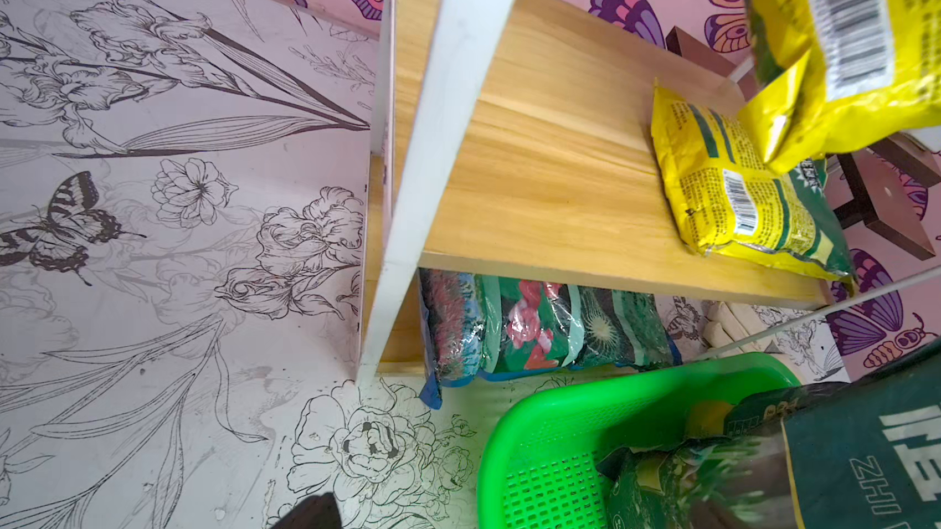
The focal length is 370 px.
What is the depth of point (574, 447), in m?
0.348
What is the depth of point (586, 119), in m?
0.206
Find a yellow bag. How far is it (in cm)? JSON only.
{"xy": [754, 215], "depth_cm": 19.9}
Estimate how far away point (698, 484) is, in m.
0.250
